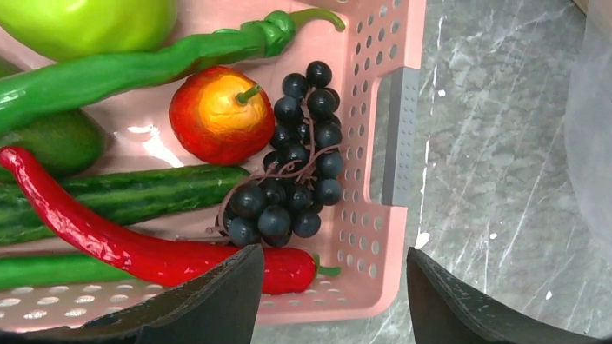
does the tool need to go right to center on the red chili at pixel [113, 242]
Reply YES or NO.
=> NO.
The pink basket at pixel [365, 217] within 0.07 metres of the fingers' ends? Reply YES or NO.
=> NO.
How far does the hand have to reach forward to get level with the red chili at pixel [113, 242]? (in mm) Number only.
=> 21
